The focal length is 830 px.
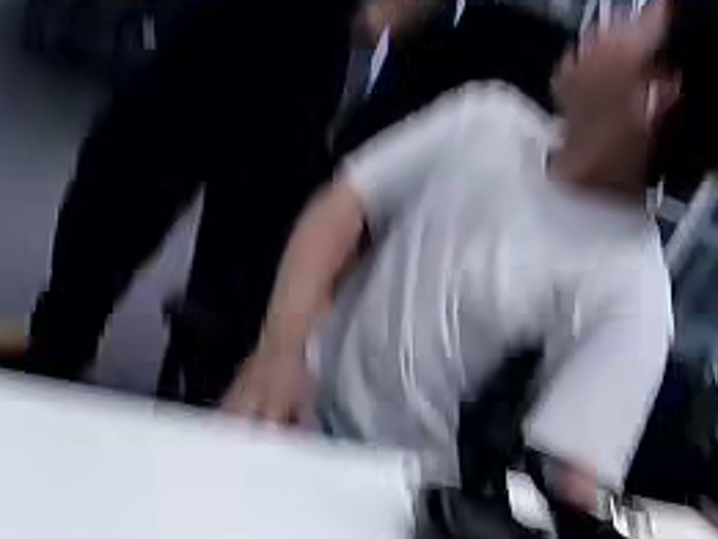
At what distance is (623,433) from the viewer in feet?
2.723

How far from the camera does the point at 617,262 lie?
0.878 m

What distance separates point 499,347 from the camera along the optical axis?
2.875 ft

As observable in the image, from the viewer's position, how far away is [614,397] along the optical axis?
0.836 m

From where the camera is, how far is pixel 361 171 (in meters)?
0.954

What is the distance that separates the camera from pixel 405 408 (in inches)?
34.49

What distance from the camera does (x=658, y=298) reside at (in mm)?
876
